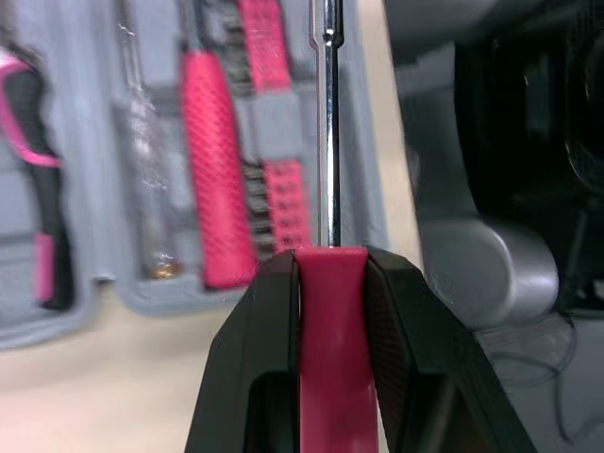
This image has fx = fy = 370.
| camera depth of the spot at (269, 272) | 7.9cm |
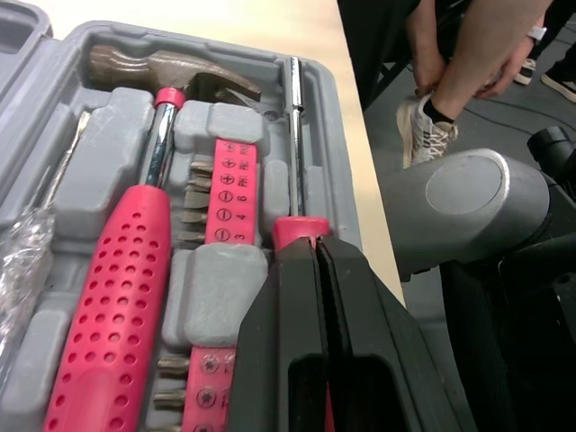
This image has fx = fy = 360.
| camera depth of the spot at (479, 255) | 26.5cm |
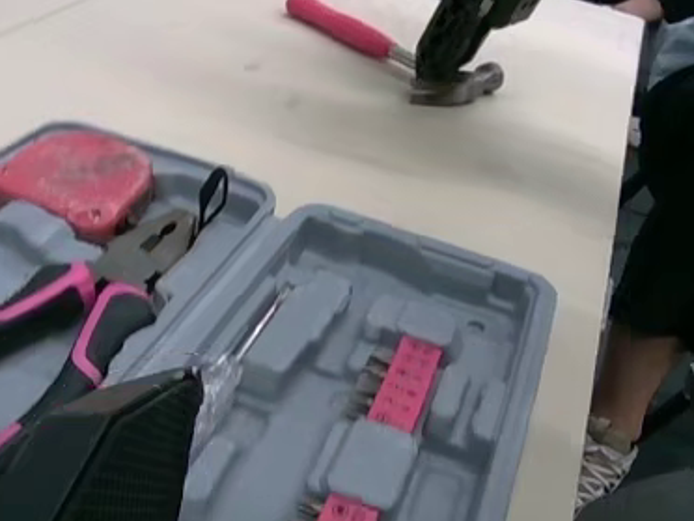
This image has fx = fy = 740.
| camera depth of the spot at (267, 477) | 22.3cm |
